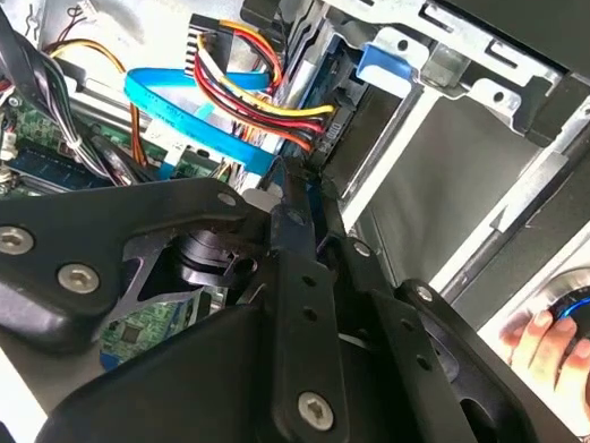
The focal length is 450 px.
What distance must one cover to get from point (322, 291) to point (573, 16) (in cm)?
9.8

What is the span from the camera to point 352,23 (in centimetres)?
14.1

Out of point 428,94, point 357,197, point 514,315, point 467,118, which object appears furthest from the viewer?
point 514,315

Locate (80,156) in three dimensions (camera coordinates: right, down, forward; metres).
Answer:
(-0.115, -0.035, 0.235)

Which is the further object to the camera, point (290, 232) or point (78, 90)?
point (78, 90)

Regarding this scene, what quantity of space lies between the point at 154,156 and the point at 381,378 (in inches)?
8.74

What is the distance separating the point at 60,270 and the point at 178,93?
25.1 cm

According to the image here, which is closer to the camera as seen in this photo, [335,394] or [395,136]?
[335,394]

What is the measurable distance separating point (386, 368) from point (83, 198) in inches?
2.59

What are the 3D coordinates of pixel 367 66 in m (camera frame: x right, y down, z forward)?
(0.021, -0.046, 0.134)

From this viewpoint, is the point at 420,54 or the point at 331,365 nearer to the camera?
the point at 331,365

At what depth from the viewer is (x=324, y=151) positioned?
152 mm

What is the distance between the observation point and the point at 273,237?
108mm

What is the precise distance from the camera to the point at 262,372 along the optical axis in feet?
0.229

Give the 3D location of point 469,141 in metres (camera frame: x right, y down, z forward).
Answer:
(0.085, -0.039, 0.224)

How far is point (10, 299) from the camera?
0.062 metres

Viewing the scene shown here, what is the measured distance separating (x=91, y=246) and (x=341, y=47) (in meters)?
0.108

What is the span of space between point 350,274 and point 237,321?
0.042 m

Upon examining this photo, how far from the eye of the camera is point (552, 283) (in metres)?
0.399

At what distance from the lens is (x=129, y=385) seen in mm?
60

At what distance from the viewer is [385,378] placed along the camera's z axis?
3.31 inches

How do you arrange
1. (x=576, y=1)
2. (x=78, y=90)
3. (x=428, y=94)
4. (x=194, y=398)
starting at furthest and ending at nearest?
(x=78, y=90) → (x=428, y=94) → (x=576, y=1) → (x=194, y=398)

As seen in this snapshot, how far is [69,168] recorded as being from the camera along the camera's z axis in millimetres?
296
